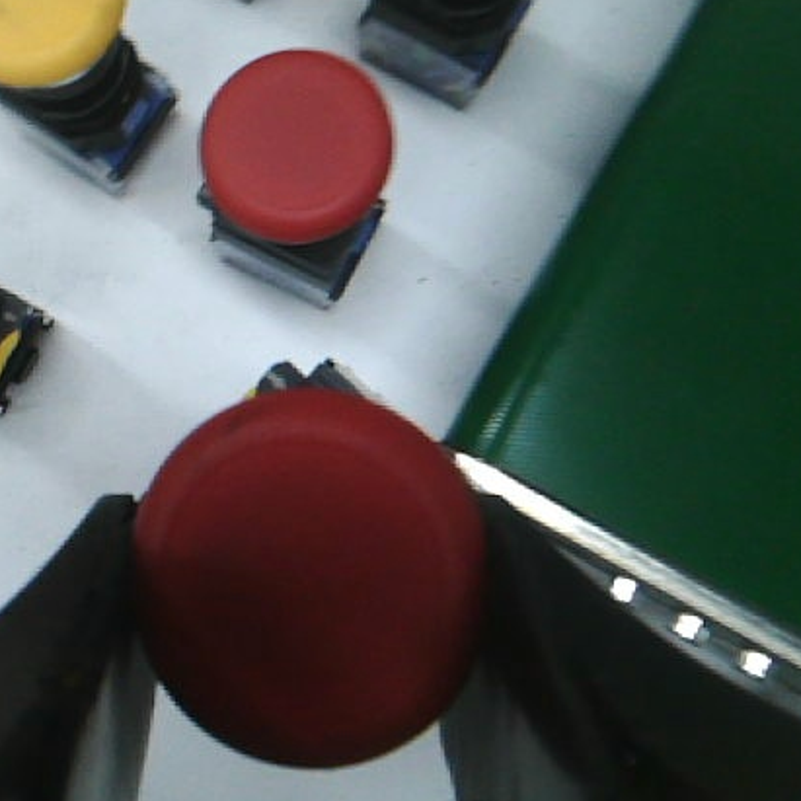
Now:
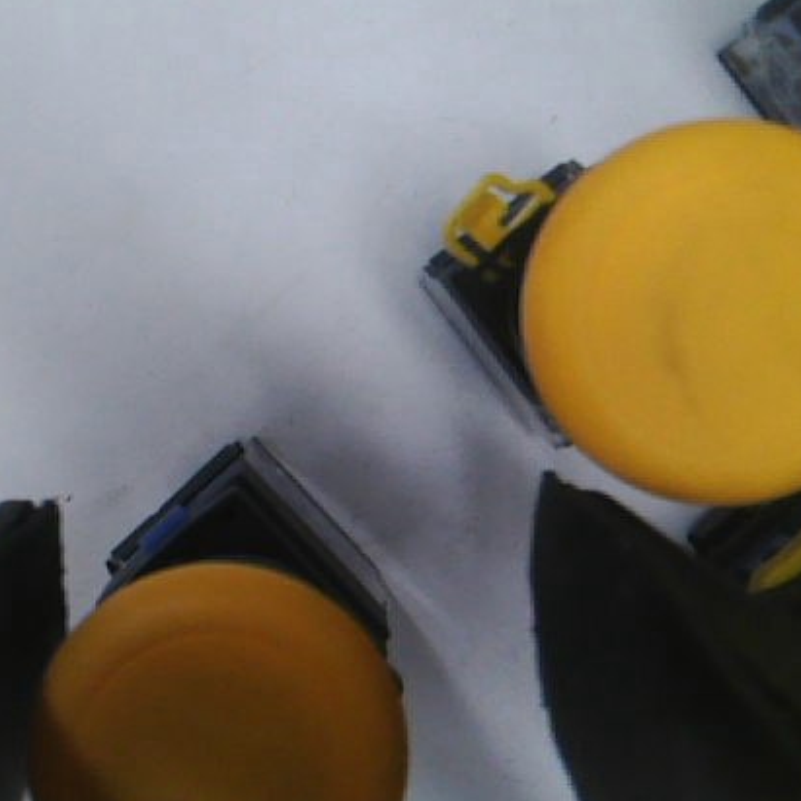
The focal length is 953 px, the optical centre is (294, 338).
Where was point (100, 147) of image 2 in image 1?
out of view
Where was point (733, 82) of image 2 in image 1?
out of view
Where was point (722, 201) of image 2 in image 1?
out of view
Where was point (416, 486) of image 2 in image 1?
[64, 254]
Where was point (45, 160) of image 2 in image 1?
out of view
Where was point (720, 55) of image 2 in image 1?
out of view
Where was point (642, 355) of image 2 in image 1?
out of view
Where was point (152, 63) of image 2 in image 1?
out of view
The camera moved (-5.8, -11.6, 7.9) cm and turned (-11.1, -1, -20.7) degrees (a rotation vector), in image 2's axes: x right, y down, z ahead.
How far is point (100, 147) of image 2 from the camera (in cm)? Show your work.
In image 1: out of view, so can't triangulate
Depth ≈ 16.7 cm
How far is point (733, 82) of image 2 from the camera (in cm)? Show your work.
In image 1: out of view, so can't triangulate
Depth ≈ 16.6 cm
